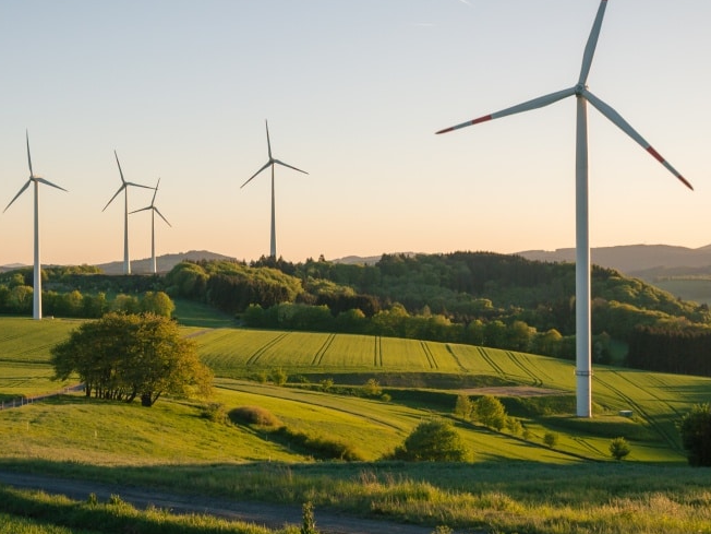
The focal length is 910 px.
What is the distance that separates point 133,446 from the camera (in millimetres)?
57664

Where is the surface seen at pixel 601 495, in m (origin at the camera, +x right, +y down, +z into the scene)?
(7.51, 6.94, 28.05)

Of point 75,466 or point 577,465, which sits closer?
point 75,466

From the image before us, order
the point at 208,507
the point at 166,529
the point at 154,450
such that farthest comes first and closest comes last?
1. the point at 154,450
2. the point at 208,507
3. the point at 166,529

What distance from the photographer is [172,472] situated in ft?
112

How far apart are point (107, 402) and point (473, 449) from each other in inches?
1234

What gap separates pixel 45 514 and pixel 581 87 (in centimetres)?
4858

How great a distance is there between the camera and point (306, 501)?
25988mm

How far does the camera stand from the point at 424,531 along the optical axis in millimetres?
21642

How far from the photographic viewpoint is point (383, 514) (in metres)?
23.6

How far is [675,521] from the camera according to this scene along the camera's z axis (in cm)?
2134

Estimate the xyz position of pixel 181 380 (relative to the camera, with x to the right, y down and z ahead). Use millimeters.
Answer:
(-15302, 9940, 80089)

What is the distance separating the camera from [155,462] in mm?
42587

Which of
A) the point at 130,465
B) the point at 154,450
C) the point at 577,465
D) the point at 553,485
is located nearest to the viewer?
the point at 553,485

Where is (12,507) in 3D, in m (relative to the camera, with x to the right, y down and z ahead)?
(-9.58, 6.68, 25.54)

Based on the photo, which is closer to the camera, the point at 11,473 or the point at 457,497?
the point at 457,497

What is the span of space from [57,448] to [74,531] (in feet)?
98.1

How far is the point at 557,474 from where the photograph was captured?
36726mm

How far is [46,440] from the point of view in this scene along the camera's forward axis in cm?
5443

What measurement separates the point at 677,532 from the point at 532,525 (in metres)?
3.23

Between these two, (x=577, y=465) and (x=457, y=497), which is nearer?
(x=457, y=497)

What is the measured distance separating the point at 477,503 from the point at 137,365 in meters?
58.8

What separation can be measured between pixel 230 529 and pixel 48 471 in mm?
16604
